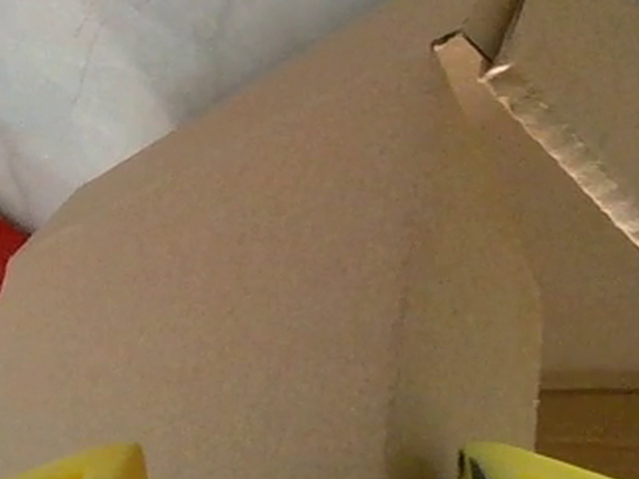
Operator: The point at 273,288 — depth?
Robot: 0.127 meters
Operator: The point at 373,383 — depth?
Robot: 0.101 meters
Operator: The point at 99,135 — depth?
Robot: 0.298 meters
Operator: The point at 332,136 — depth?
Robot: 0.133 meters
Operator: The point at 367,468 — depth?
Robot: 0.096 meters
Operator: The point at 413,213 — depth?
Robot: 0.109 meters
